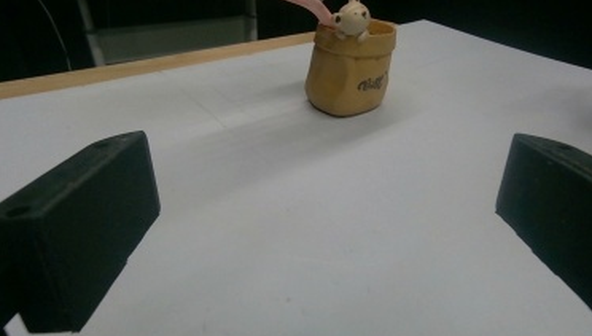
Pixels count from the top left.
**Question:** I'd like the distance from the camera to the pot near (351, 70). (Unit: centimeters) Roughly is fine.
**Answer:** Maybe 31 centimeters.

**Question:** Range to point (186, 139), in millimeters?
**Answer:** Maybe 291 millimeters.

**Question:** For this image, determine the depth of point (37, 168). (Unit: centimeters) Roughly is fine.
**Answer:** Point (37, 168) sits about 25 centimeters away.

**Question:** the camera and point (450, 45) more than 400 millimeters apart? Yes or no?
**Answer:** Yes.

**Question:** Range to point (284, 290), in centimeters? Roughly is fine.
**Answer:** Point (284, 290) sits about 18 centimeters away.

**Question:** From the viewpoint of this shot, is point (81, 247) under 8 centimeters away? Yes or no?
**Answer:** Yes.

